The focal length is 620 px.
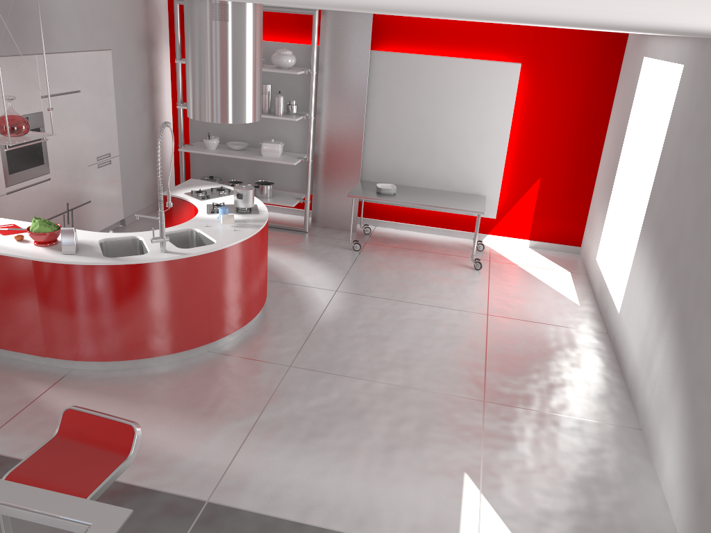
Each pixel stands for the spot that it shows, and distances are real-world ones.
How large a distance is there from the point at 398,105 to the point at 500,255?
2.18 m

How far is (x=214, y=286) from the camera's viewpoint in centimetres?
472

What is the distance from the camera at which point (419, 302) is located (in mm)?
6059

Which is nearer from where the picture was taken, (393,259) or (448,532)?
(448,532)

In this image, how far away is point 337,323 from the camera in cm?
554

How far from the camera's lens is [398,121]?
7333 millimetres

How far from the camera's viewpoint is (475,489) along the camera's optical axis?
3.69m

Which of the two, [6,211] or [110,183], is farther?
[110,183]

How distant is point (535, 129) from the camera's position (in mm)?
7322

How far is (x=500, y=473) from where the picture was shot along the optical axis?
3834 millimetres

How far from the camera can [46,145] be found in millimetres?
5937

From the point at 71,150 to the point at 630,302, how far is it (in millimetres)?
5540

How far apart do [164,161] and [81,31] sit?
2256 mm

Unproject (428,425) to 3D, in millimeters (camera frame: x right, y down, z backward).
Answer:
(500, 1092, -4239)

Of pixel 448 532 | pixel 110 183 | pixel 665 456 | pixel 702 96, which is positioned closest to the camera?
pixel 448 532

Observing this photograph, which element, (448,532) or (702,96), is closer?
(448,532)

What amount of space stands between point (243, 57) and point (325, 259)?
2584mm

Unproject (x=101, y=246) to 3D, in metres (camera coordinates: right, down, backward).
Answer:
(-1.91, -0.15, -4.62)

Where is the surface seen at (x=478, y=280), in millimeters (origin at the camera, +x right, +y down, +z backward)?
(1332, 155, -6691)

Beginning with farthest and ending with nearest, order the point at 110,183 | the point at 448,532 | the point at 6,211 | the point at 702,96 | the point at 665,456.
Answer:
1. the point at 110,183
2. the point at 6,211
3. the point at 702,96
4. the point at 665,456
5. the point at 448,532

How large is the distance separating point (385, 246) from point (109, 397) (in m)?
4.00

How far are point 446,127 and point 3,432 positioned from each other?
5.42 metres

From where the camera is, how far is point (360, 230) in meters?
7.98
